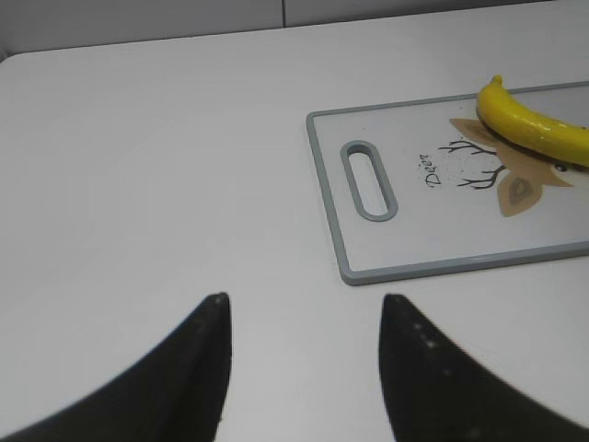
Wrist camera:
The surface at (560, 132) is 0.039 metres above the tabletop.
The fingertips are 0.219 metres off the tabletop.
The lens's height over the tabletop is 0.332 metres.
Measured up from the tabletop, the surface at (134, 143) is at 0.000 metres.
